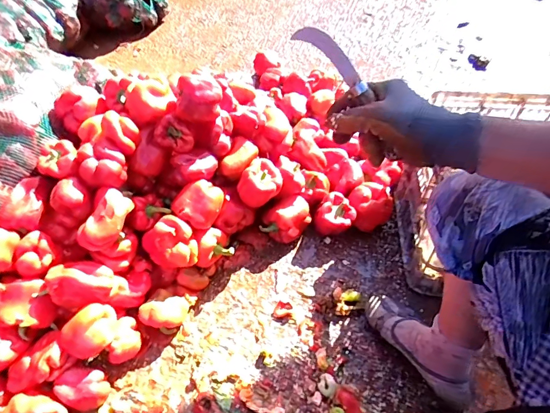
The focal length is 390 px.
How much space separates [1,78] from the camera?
832 millimetres

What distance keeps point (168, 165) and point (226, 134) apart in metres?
0.15

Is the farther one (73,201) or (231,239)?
(231,239)

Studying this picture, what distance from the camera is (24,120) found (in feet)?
2.55

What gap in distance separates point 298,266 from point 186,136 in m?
0.39

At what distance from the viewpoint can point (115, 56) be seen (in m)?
1.68

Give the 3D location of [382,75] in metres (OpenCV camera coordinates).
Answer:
(0.394, -0.485, 1.515)

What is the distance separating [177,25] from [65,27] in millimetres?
522

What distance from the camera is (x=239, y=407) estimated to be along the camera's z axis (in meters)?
0.71

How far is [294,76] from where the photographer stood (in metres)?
1.32

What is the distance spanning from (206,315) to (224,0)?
5.938ft

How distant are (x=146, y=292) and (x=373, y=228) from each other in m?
0.55

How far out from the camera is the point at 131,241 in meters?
0.80

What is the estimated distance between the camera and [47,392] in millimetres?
685

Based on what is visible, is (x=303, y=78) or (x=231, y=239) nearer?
(x=231, y=239)

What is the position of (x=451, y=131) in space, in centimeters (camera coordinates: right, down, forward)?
(16.8, -7.2, 39.8)

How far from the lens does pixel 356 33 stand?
1691mm

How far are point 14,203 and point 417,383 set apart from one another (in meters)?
0.86

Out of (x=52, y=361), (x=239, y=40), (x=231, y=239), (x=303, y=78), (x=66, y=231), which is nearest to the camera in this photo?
(x=52, y=361)

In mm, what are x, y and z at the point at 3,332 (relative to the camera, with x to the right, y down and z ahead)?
(-504, 235, 684)

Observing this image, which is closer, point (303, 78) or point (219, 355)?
point (219, 355)

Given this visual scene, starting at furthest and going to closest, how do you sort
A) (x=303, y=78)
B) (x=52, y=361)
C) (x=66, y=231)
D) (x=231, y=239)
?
(x=303, y=78), (x=231, y=239), (x=66, y=231), (x=52, y=361)

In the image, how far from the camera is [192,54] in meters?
1.67
